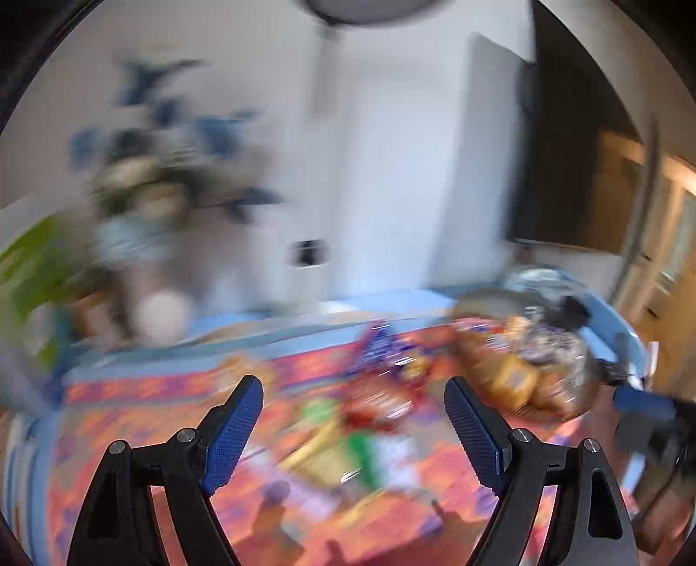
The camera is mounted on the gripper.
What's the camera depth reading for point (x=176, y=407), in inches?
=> 10.5 inches
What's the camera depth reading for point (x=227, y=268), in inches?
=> 15.6 inches
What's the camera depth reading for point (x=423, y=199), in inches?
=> 17.2 inches
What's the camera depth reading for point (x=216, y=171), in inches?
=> 11.7 inches
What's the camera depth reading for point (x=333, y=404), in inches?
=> 11.2 inches
